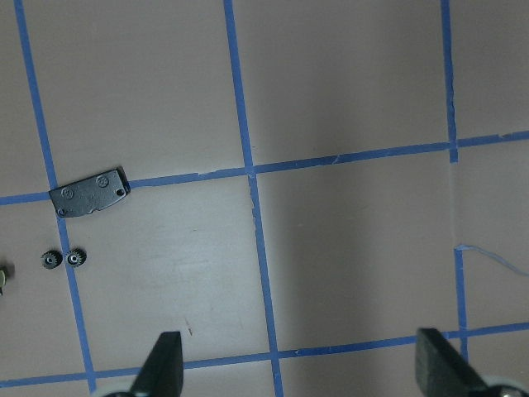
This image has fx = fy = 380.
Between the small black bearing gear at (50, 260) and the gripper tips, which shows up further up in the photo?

The small black bearing gear at (50, 260).

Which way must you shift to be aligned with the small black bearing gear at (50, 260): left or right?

Left.

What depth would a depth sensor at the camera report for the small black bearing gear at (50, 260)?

About 467 millimeters.

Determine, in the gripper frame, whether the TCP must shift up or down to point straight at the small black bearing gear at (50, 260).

Down.

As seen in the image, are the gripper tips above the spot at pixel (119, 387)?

Yes.

